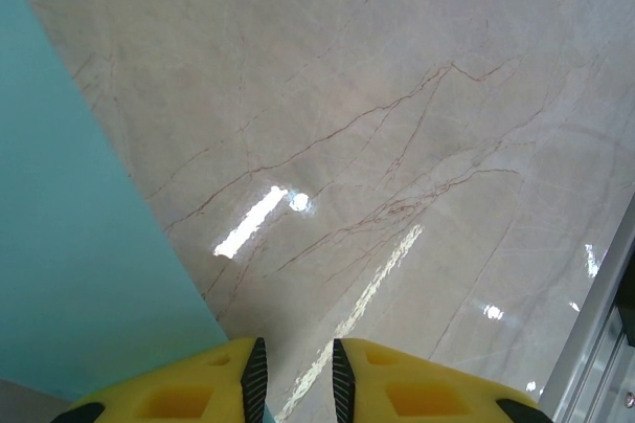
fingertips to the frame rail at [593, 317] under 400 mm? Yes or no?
yes
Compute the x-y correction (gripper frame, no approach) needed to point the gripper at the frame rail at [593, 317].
right: 167 mm, down: 85 mm
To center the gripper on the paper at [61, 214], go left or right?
left
